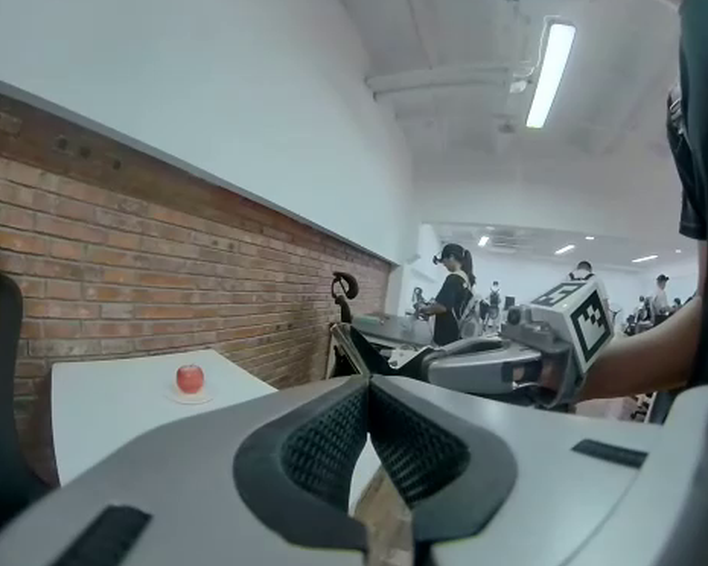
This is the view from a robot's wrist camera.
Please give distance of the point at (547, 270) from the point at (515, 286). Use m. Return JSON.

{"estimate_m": 0.69}

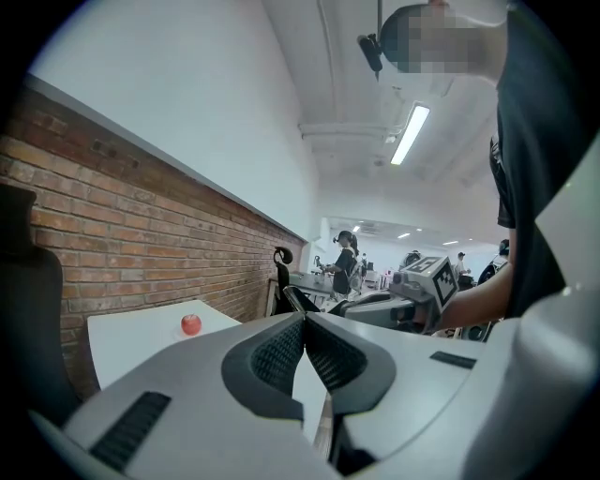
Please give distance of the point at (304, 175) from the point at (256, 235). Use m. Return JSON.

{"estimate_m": 1.39}

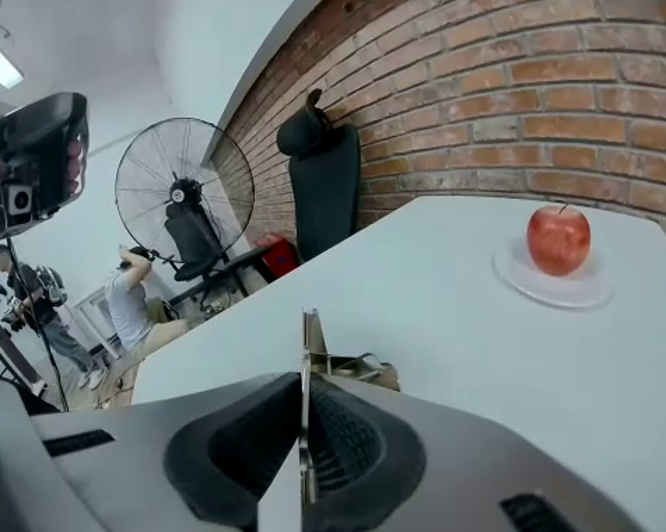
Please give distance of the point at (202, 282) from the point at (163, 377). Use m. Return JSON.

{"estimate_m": 2.91}

